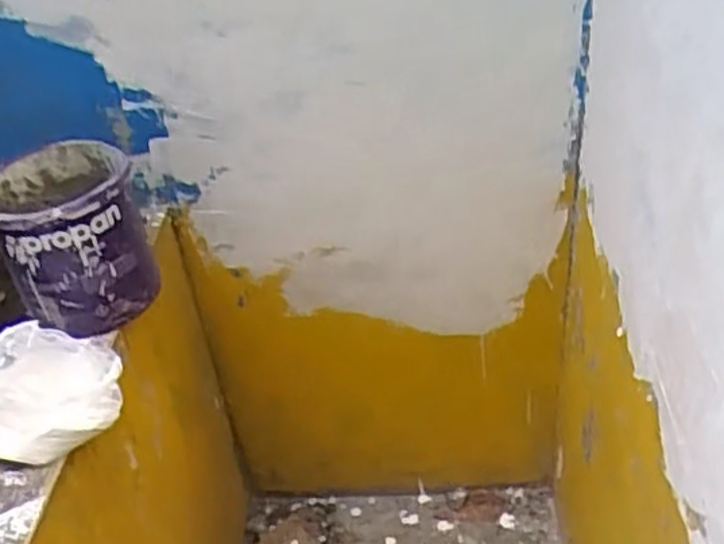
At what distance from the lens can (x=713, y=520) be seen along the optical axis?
2.194 feet

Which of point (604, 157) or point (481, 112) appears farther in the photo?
point (481, 112)

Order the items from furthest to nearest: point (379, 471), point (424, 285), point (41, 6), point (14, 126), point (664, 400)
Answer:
point (379, 471), point (424, 285), point (14, 126), point (41, 6), point (664, 400)

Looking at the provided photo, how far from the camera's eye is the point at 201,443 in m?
1.308

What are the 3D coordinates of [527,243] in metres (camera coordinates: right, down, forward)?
(0.261, -0.045, 1.268)

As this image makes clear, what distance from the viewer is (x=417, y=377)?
4.688 feet

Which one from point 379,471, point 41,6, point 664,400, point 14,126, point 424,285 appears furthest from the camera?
point 379,471

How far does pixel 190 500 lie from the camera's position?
124.0 cm

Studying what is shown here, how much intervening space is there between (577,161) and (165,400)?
0.675 meters

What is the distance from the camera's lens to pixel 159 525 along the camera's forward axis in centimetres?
111.1

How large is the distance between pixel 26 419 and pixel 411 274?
65.8 centimetres

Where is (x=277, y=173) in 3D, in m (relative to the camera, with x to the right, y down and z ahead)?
(-0.127, -0.148, 1.201)

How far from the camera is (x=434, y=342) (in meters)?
1.368

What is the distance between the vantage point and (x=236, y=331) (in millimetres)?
1368

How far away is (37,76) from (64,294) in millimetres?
314

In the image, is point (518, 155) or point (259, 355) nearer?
point (518, 155)

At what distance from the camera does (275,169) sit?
1.189 metres

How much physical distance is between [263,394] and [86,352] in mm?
586

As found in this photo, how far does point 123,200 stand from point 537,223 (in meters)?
0.638

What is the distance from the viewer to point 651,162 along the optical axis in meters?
0.864

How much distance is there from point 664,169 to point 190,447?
81.0 cm

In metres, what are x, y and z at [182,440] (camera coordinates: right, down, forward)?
(-0.271, 0.254, 1.206)
